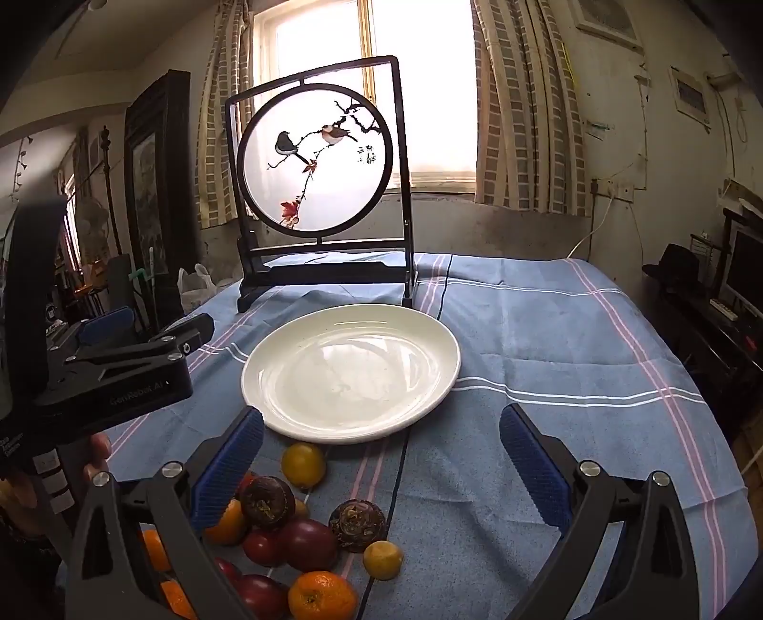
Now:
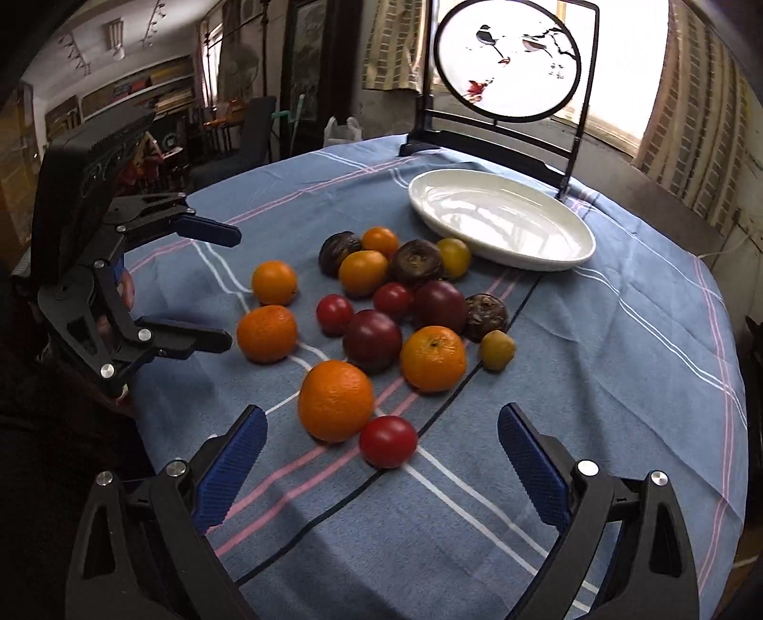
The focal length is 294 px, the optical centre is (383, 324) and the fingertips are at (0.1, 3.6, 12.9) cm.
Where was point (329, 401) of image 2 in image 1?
out of view
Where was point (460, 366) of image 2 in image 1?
[346, 605]
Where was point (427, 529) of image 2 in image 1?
out of view
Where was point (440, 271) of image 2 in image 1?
[290, 506]
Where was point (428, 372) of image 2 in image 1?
out of view
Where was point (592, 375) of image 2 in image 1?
[500, 524]
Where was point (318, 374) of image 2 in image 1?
out of view
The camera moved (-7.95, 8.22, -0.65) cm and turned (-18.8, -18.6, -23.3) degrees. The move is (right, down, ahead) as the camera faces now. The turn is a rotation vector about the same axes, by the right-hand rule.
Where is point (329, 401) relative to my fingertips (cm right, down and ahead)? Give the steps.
In image 1: out of view, so can't triangulate
Depth by eye ~ 13.8 cm
Right of the camera ~ -2.7 cm
Down from the camera ~ 3.7 cm
From the fingertips = (right, down, depth) - fingertips = (-2.7, 3.7, 13.8) - (0.1, 3.6, 12.9) = (-2.8, 0.1, 0.9) cm
Is that point where the fingertips would close? maybe
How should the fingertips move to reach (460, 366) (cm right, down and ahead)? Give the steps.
In image 1: (346, 605)
Lens distortion: too large to triangulate
Depth by eye ~ 17.4 cm
Right of the camera = (x - centre x) * depth / focal length = (460 - 383) * 17.4 / 294 = 4.6 cm
Down from the camera = (y - centre y) * depth / focal length = (366 - 324) * 17.4 / 294 = 2.5 cm
From the fingertips = (right, down, depth) - fingertips = (4.6, 2.5, 17.4) - (0.1, 3.6, 12.9) = (4.5, -1.1, 4.5) cm
Is that point where the fingertips would close? no
